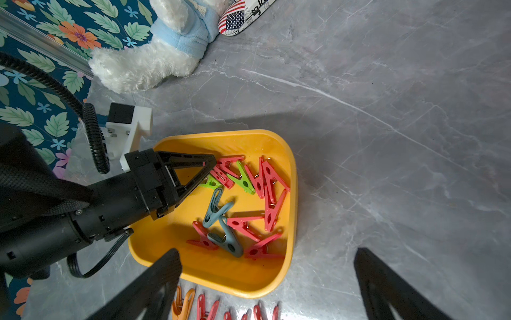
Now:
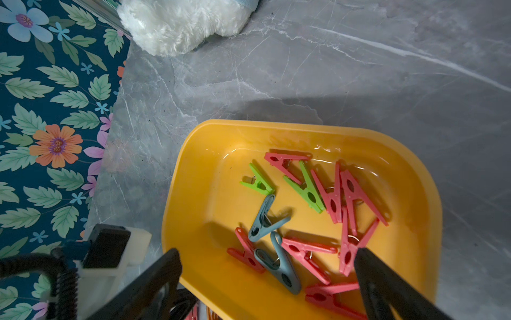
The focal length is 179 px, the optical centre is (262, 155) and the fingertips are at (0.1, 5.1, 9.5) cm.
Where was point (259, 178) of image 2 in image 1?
[211, 178]
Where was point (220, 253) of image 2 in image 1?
[181, 245]
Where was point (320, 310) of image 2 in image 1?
[255, 261]
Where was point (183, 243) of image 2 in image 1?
[152, 246]
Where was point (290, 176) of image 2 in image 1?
[231, 172]
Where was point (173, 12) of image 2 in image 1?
[135, 62]
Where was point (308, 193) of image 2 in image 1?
[243, 182]
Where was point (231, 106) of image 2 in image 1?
[187, 128]
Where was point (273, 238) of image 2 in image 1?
[220, 220]
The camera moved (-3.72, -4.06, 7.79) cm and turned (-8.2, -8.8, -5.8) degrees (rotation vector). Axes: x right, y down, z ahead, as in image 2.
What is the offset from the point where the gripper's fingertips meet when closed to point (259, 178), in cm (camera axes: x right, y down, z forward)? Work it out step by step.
In image 1: (211, 178)
Lens distortion: small
Corrected for the turn = (211, 178) rotated by (8.2, 8.8, 5.8) degrees = (239, 148)
Parallax in y = 148 - 178 = -30 px
Pixels from centre = 148 - 155 = -7 px
Depth = (focal length * move down - pixels from centre * move ahead) / parallax = (179 * (-4.06) - (-7) * 7.79) / (-30) = (-726.74 - (-54.53)) / (-30) = -672.21 / (-30) = 22.4 cm
Right of the camera ~ -0.4 cm
Down from the camera ~ 2.6 cm
Offset = (right, down, depth) - fingertips = (-0.4, 2.6, 22.4) - (0.1, 5.1, 9.5) = (-0.5, -2.5, 12.9) cm
If I closed now, would that point be between the fingertips? no
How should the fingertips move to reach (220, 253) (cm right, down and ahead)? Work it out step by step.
In image 1: (181, 245)
Lens distortion: small
Corrected for the turn = (181, 245) rotated by (8.2, 8.8, 5.8) degrees = (209, 205)
Parallax in y = 205 - 253 = -48 px
Pixels from centre = 205 - 155 = 50 px
Depth = (focal length * move down - pixels from centre * move ahead) / parallax = (179 * (-4.06) - 50 * 7.79) / (-48) = (-726.74 - 389.5) / (-48) = -1116.24 / (-48) = 23.3 cm
Right of the camera ~ -5.6 cm
Down from the camera ~ 11.8 cm
Offset = (right, down, depth) - fingertips = (-5.6, 11.8, 23.3) - (0.1, 5.1, 9.5) = (-5.7, 6.7, 13.8) cm
If I closed now, would that point be between the fingertips? no
